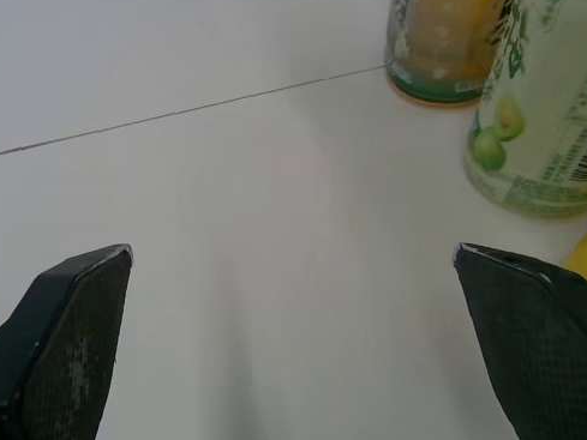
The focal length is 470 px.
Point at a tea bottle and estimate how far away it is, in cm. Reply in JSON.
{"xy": [443, 10], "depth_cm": 20.7}
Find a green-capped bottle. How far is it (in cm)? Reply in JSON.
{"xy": [551, 83], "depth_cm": 15.7}
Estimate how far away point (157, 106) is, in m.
0.282
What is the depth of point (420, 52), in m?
0.229
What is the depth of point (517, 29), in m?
0.162
